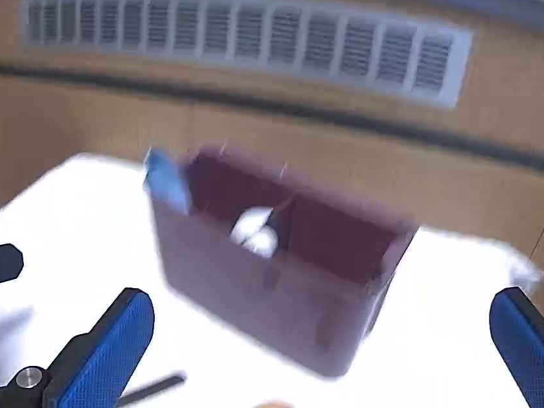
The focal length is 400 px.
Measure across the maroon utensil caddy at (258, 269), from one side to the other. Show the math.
Physical size ≈ 12.7 cm
Edge pixels: (233, 326), (301, 177)
Size in pixels = √((301 − 233)² + (326 − 177)²) = 164 px
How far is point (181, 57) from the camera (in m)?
0.414
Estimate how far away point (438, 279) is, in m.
0.380
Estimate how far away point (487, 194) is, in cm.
42.1
